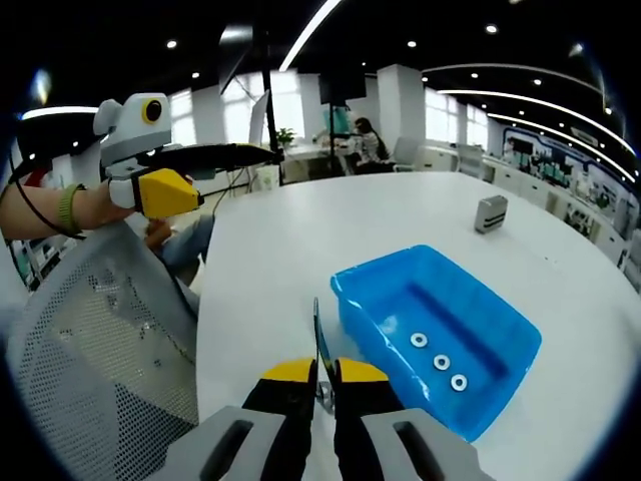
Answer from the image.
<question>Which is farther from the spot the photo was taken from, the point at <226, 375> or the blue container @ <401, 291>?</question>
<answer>The blue container @ <401, 291>.</answer>
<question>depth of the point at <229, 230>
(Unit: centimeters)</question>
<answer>40.8 centimeters.</answer>
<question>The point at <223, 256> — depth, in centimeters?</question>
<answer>32.5 centimeters.</answer>
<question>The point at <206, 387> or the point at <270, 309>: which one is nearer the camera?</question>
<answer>The point at <206, 387>.</answer>
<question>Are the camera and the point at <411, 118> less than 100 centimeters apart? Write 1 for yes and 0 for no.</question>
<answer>0</answer>
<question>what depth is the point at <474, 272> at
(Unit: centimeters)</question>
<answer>24.8 centimeters.</answer>
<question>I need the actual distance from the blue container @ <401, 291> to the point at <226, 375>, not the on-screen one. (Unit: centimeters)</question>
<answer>19.9 centimeters.</answer>
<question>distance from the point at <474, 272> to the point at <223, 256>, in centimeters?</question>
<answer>39.1 centimeters.</answer>
